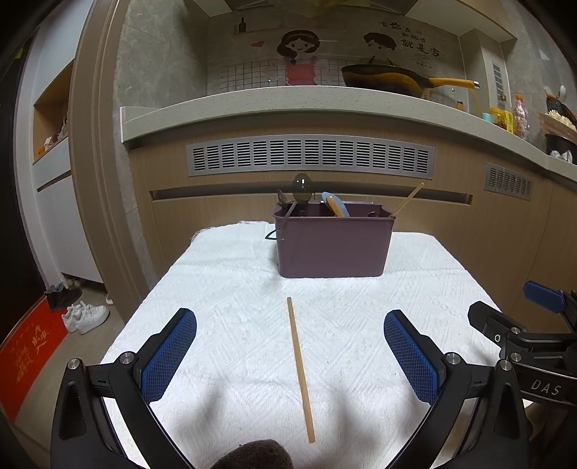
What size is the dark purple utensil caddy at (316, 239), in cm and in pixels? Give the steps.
Actual size ≈ 17.9 cm
Edge pixels: (276, 239), (390, 239)
Apparent size = 390 − 276 = 114 px
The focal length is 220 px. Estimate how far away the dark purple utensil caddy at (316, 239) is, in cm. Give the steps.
Depth = focal length × actual size / apparent size = 220 × 17.9 / 114 = 34.5 cm
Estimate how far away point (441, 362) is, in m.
0.060
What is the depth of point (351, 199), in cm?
48.9
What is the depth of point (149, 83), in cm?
45.7
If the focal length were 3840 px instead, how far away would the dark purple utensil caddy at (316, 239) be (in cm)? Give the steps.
Depth = focal length × actual size / apparent size = 3840 × 17.9 / 114 = 602.9 cm
